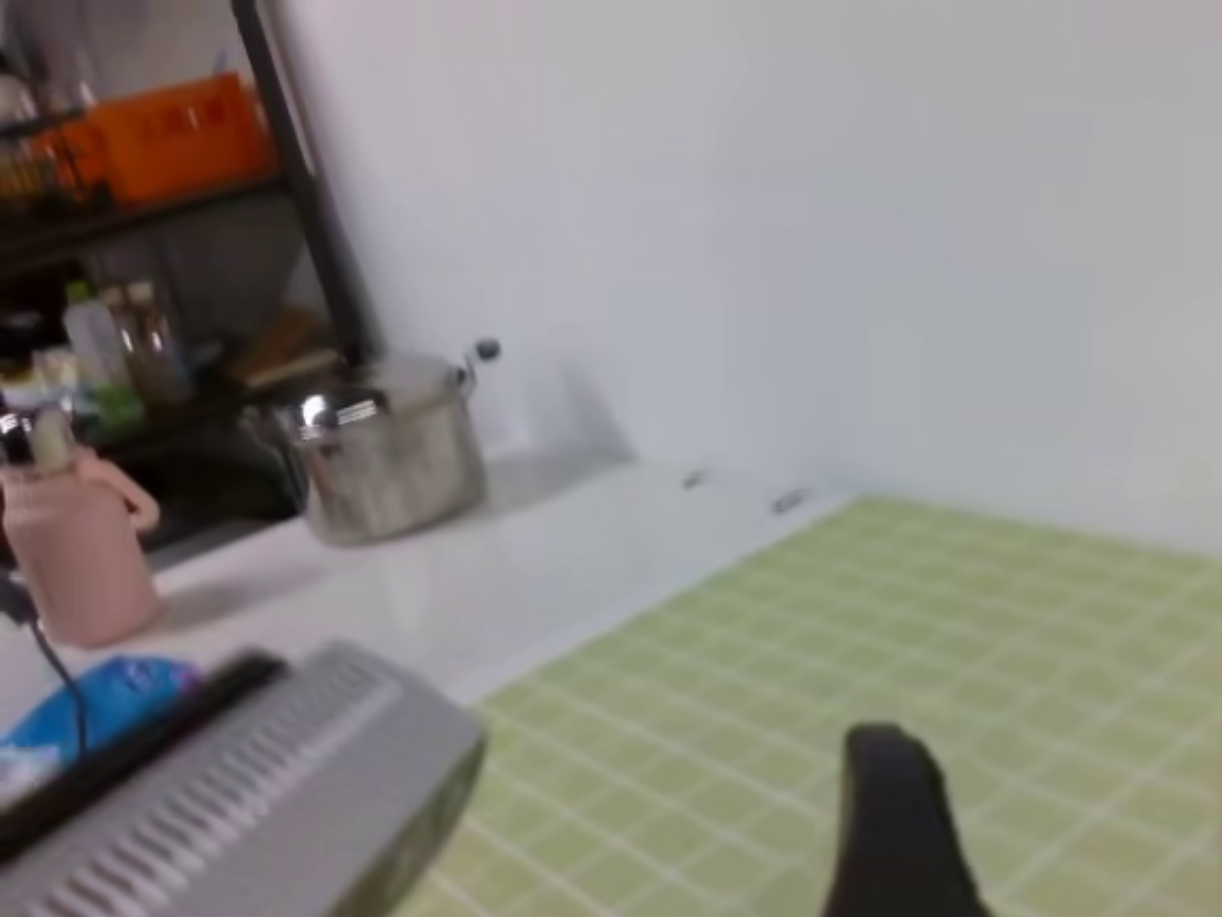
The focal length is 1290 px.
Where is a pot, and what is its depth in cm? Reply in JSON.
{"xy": [378, 436], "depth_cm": 126.0}
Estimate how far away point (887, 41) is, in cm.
89.2
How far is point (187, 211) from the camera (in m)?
1.699
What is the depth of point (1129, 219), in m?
0.797
